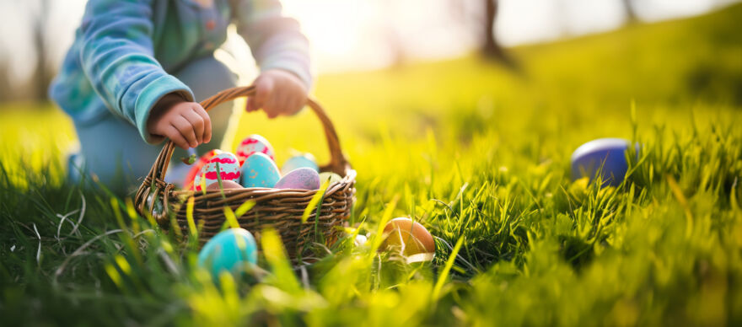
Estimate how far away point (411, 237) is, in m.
0.814
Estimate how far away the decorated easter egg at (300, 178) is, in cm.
84.0
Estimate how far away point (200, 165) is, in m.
0.899
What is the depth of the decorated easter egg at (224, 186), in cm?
82.3
